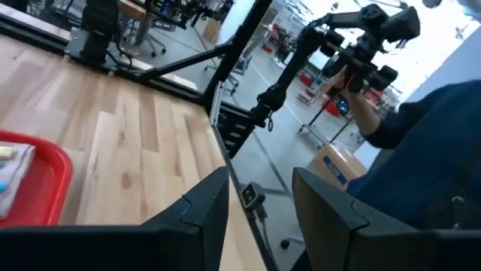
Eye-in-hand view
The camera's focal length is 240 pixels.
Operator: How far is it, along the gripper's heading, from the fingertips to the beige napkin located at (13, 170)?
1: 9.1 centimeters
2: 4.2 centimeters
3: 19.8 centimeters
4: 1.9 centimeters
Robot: 3
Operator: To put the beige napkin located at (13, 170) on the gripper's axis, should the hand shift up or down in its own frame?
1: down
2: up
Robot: 1
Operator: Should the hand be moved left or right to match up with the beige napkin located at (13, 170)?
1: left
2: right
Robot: 1
